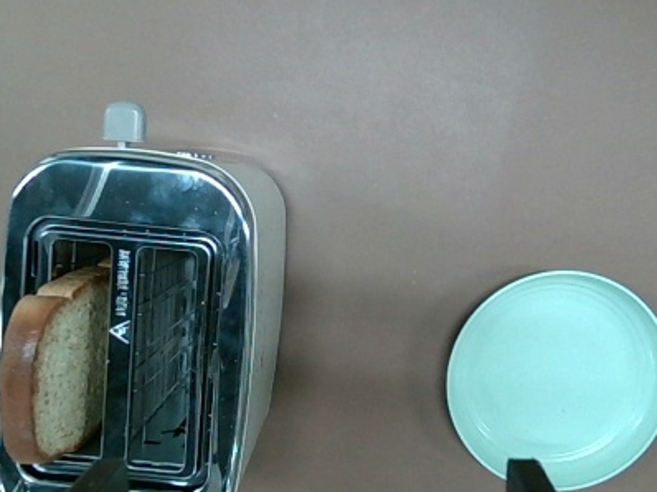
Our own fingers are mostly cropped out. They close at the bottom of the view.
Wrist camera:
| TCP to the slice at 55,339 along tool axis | 0.192 metres. |
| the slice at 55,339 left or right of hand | Left. |
